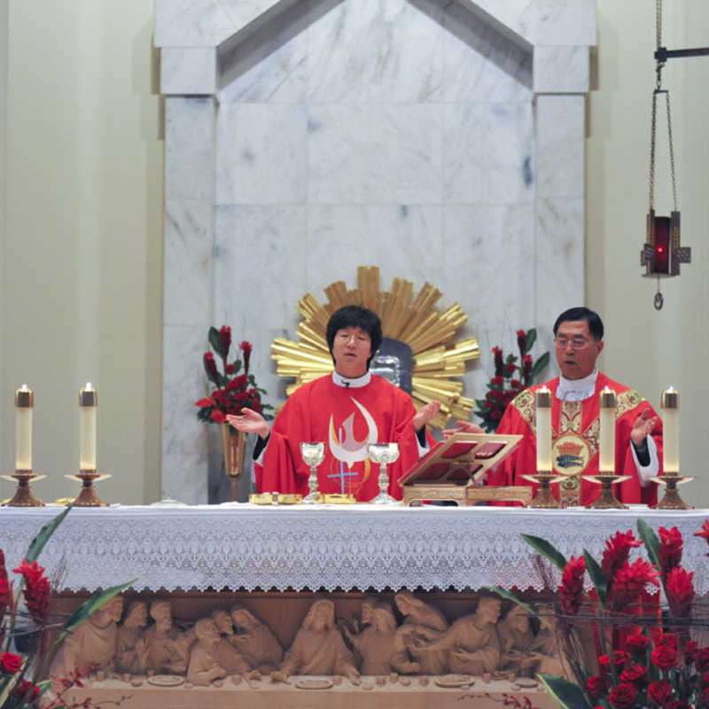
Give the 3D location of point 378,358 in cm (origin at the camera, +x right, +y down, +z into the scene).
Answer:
(15, 3, 1429)

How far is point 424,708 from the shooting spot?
739 cm

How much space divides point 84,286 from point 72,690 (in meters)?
7.76

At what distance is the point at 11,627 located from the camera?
4489mm

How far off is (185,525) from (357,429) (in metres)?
3.48

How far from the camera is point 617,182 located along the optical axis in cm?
1485

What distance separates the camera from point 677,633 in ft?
14.4

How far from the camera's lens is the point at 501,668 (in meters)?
7.47

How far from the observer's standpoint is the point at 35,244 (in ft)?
48.3

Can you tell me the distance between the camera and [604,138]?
14889 millimetres

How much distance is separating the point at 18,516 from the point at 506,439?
186cm

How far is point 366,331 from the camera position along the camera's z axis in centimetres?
1070

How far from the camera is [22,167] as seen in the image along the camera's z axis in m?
14.7

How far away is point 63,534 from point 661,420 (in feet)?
9.85

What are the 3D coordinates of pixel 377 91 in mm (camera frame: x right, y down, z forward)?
(156, -1743, 15011)

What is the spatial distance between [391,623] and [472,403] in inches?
279

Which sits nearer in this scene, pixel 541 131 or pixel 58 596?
pixel 58 596

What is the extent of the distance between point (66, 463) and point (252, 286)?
5.46ft

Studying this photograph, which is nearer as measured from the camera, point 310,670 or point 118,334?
point 310,670

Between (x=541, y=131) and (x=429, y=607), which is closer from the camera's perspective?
(x=429, y=607)

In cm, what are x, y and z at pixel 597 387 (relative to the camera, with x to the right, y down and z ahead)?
(111, 15, 1035)
